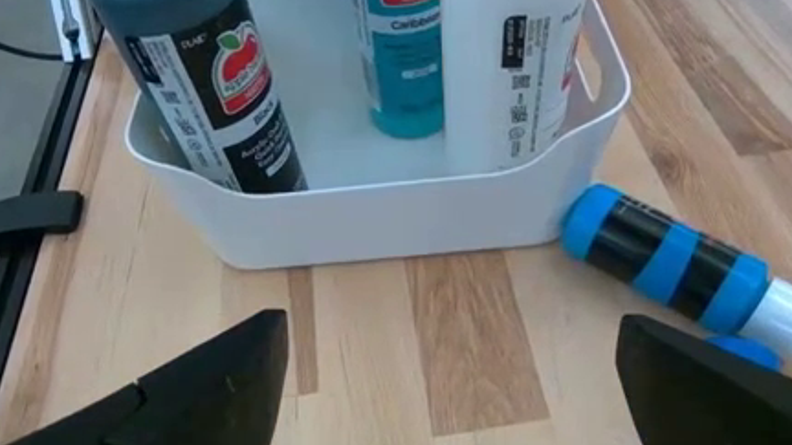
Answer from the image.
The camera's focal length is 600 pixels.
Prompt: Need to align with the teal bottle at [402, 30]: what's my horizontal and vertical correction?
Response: left: 1 centimetre, up: 5 centimetres

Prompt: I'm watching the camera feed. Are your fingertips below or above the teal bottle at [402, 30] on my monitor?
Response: below

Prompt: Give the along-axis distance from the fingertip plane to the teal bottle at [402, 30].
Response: 19 centimetres

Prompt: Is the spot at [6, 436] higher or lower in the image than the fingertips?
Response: lower

